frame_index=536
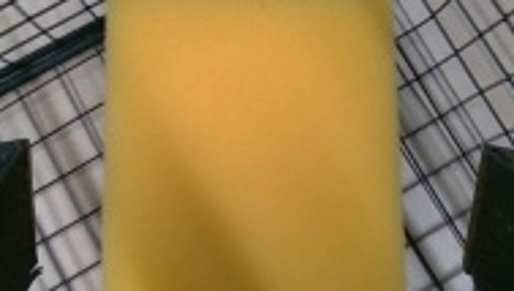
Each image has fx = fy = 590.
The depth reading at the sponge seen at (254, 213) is 13.3 cm.
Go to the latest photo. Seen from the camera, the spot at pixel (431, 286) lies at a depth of 17.0 cm.
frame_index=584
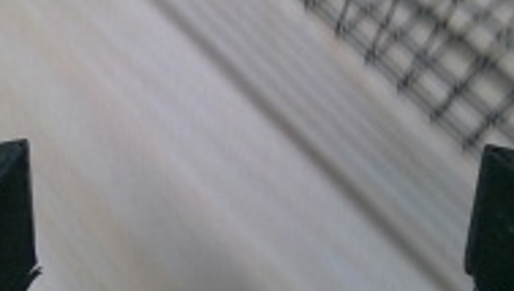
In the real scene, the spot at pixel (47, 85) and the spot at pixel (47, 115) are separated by 1.0 cm, point to point.
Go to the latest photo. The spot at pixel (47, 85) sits 17.5 cm from the camera.
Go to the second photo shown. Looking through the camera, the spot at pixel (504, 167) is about 9.2 cm away.
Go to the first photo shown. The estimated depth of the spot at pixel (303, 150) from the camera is 13.6 cm.
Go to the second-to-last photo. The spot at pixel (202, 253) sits 13.0 cm from the camera.
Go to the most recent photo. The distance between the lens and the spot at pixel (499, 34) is 19.8 cm.
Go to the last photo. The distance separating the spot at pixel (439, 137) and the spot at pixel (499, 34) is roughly 4.3 cm.
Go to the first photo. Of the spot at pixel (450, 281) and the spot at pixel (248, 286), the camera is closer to the spot at pixel (248, 286).
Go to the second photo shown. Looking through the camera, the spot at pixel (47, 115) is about 17.2 cm away.
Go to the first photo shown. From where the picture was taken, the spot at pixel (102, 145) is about 16.5 cm away.
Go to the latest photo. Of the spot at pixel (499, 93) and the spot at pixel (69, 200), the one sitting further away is the spot at pixel (499, 93).
